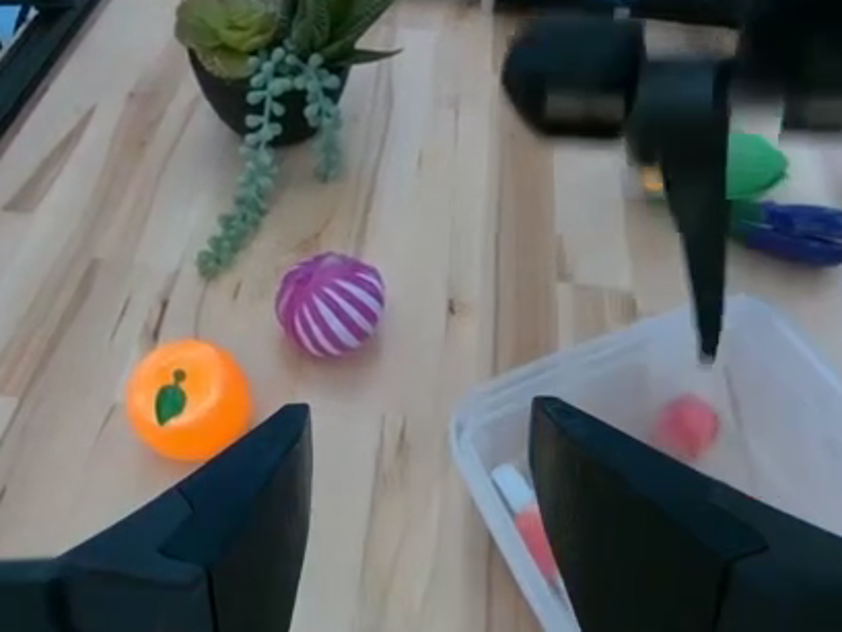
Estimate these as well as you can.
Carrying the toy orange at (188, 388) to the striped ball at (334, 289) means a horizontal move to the right in the frame.
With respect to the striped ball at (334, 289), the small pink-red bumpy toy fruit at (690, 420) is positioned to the right in the frame.
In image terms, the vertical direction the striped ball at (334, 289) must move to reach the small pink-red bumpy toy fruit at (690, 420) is down.
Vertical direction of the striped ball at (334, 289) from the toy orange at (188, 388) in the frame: up
